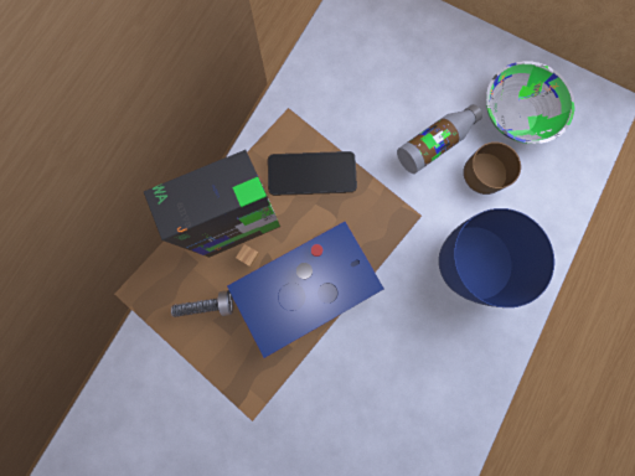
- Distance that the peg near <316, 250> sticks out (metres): 0.01
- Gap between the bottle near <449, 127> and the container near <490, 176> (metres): 0.03
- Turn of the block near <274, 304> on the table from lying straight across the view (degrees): 29
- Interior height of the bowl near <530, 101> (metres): 0.04
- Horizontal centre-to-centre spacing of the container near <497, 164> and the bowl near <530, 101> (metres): 0.12
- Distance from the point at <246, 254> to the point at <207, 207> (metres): 0.17
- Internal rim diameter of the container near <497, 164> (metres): 0.07
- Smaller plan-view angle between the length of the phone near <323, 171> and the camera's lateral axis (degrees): 2
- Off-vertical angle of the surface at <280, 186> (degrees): 89
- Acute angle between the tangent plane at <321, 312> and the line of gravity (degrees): 90
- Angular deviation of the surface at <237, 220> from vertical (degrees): 0
